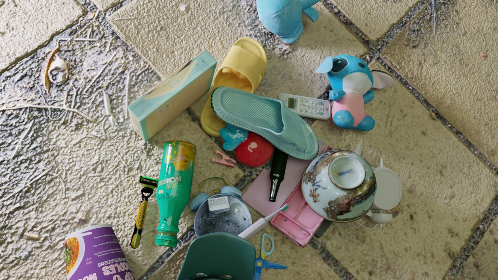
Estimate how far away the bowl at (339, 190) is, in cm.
73.7
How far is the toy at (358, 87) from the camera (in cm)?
86.3
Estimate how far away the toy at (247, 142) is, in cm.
78.3
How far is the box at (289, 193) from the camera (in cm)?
80.6
